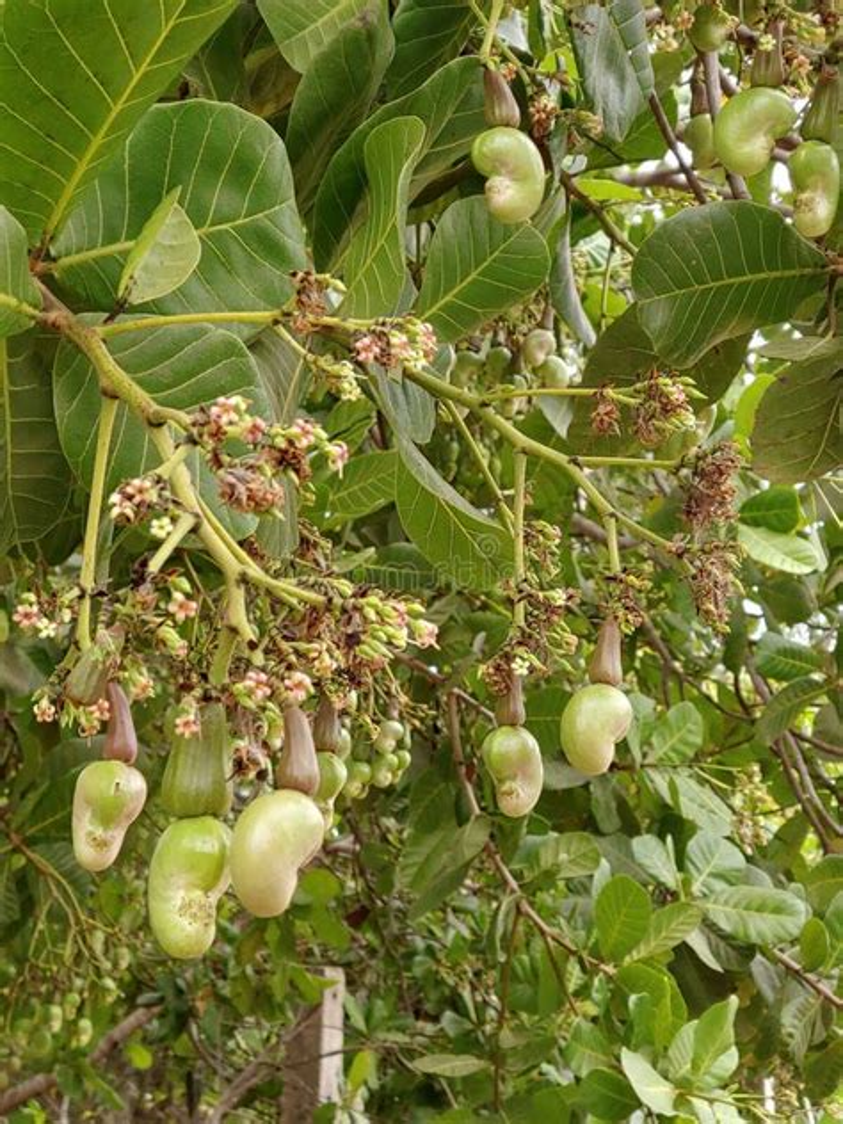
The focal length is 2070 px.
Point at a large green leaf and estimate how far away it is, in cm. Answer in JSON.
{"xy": [208, 198], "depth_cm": 73.2}
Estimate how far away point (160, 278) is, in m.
0.672
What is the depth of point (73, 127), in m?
0.672
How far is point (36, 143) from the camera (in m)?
0.675
